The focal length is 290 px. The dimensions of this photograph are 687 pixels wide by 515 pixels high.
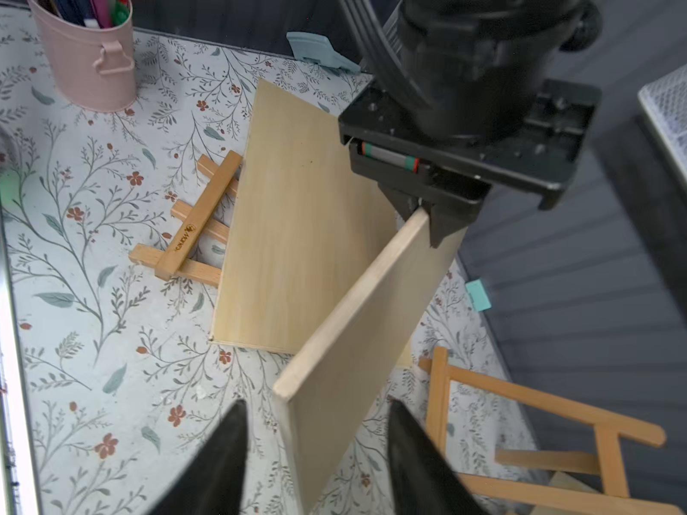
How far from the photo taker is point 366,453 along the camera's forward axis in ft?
1.371

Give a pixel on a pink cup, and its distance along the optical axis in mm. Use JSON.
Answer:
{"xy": [86, 67], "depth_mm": 303}

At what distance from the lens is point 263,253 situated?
377mm

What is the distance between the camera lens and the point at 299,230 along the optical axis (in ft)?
1.402

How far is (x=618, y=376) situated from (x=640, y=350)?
5.7 centimetres

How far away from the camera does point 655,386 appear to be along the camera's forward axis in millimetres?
498

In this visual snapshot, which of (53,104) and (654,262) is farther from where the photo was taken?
(654,262)

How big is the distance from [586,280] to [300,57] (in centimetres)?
67.9

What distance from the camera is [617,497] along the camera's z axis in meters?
0.325

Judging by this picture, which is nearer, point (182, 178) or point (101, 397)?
point (101, 397)

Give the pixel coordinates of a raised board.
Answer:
(359, 321)

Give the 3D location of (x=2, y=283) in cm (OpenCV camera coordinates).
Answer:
(-33.9, 2.4, 26.1)

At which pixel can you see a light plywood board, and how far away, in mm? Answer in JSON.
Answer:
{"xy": [301, 223], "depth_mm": 434}

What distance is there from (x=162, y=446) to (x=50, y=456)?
9.3 cm

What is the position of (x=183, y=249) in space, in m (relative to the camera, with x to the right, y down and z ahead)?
(-0.178, -0.008, 0.309)

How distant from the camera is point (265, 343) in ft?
1.092

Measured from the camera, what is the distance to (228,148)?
1.471 ft

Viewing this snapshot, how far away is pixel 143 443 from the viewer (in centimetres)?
28.8

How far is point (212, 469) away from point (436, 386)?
1.491 feet

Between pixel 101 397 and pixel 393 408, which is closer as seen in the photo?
pixel 393 408
